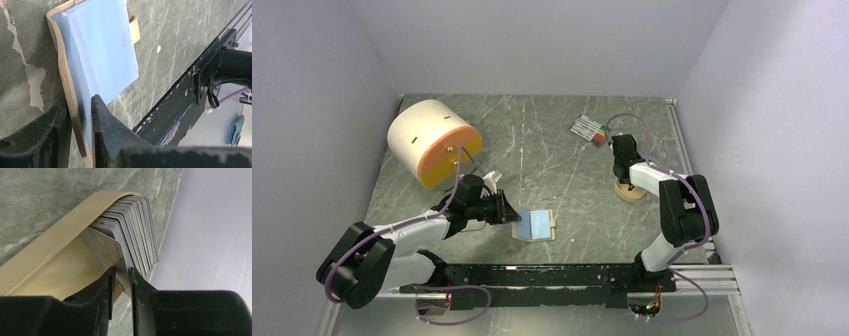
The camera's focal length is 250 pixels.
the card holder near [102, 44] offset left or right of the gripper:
0.014 m right
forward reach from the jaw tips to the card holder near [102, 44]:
0.059 m
